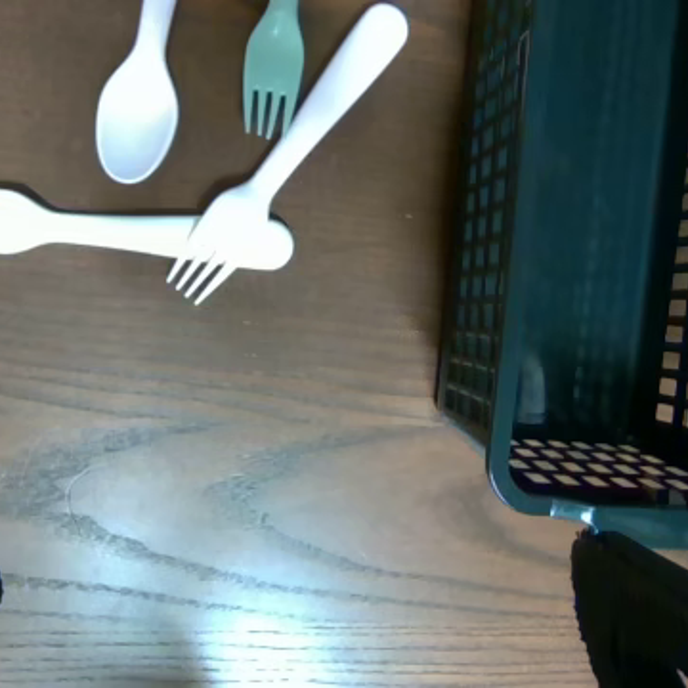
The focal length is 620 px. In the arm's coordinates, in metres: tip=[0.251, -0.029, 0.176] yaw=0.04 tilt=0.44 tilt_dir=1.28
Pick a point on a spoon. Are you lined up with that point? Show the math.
Spoon: pixel (140, 106)
Where the gripper would land: (211, 403)
Gap right in the picture ≈ -0.031 m
Gap up in the picture ≈ 0.126 m
Picture right, in the arm's axes = (cos(yaw), sin(yaw)) = (cos(0.04), sin(0.04)) = (0.999, 0.040)
Picture up, in the arm's axes = (-sin(yaw), cos(yaw)) = (-0.040, 0.999)
Move = gap right · picture right + gap up · picture up = -0.031 · (0.999, 0.040) + 0.126 · (-0.040, 0.999) = (-0.036, 0.125) m
Target = tip + move = (0.251, -0.029) + (-0.036, 0.125) = (0.215, 0.096) m
Distance to move = √((-0.036)² + 0.125²) = 0.130 m
Lined up (within 0.02 m)? 0.130 ≥ 0.02, so no
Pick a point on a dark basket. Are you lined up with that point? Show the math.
Dark basket: pixel (662, 127)
Where the gripper would land: (211, 403)
Gap right in the picture ≈ 0.217 m
Gap up in the picture ≈ 0.133 m
Picture right, in the arm's axes = (cos(yaw), sin(yaw)) = (cos(0.04), sin(0.04)) = (0.999, 0.040)
Picture up, in the arm's axes = (-sin(yaw), cos(yaw)) = (-0.040, 0.999)
Move = gap right · picture right + gap up · picture up = 0.217 · (0.999, 0.040) + 0.133 · (-0.040, 0.999) = (0.211, 0.142) m
Target = tip + move = (0.251, -0.029) + (0.211, 0.142) = (0.462, 0.113) m
Distance to move = √(0.211² + 0.142²) = 0.254 m
Lined up (within 0.02 m)? 0.254 ≥ 0.02, so no
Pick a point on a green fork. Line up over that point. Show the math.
Green fork: pixel (276, 41)
Where the gripper would land: (211, 403)
Gap right in the picture ≈ 0.026 m
Gap up in the picture ≈ 0.158 m
Picture right, in the arm's axes = (cos(yaw), sin(yaw)) = (cos(0.04), sin(0.04)) = (0.999, 0.040)
Picture up, in the arm's axes = (-sin(yaw), cos(yaw)) = (-0.040, 0.999)
Move = gap right · picture right + gap up · picture up = 0.026 · (0.999, 0.040) + 0.158 · (-0.040, 0.999) = (0.020, 0.159) m
Target = tip + move = (0.251, -0.029) + (0.020, 0.159) = (0.271, 0.130) m
Distance to move = √(0.020² + 0.159²) = 0.160 m
Lined up before the move (within 0.02 m)? 0.160 ≥ 0.02, so no
